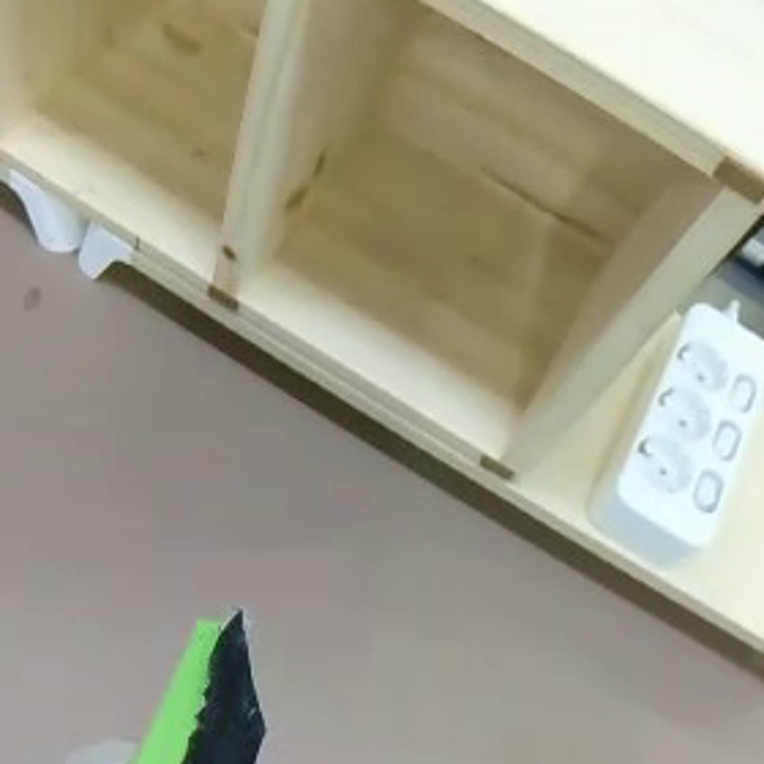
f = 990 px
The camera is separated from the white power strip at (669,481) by 578 millimeters.
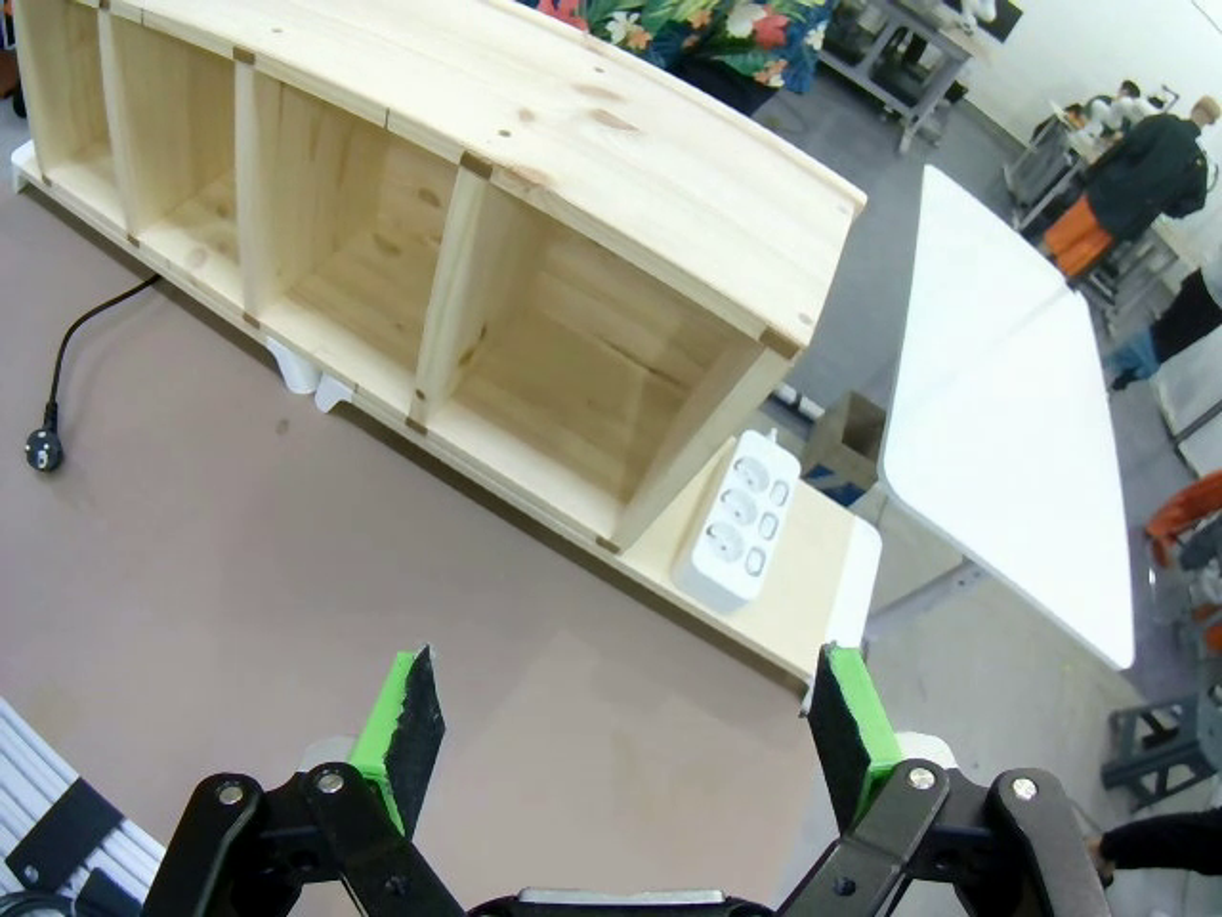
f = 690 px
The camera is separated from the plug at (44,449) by 457 millimeters.
